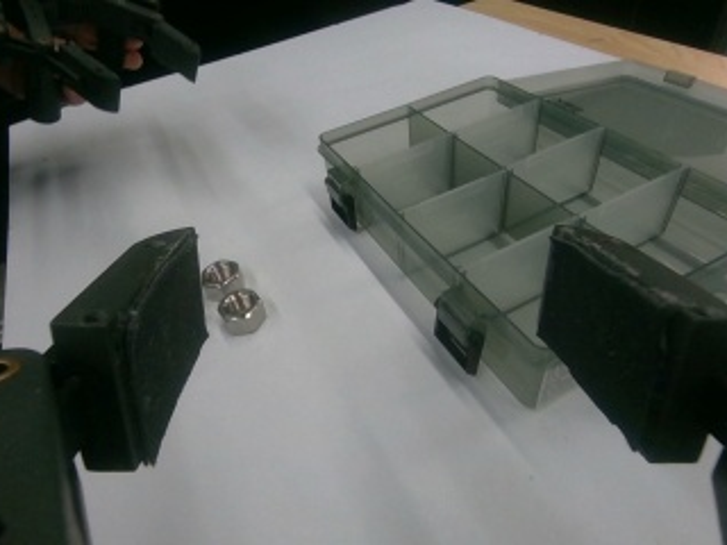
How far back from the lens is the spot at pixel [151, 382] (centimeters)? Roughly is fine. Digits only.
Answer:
7
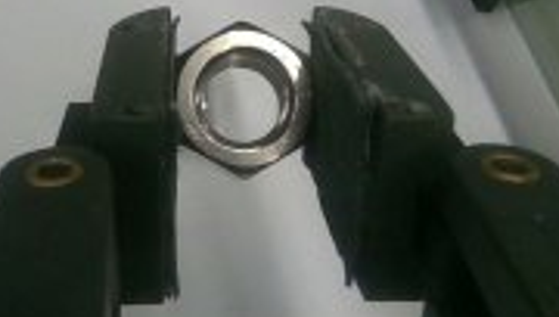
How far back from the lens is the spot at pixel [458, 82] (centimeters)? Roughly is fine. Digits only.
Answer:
17
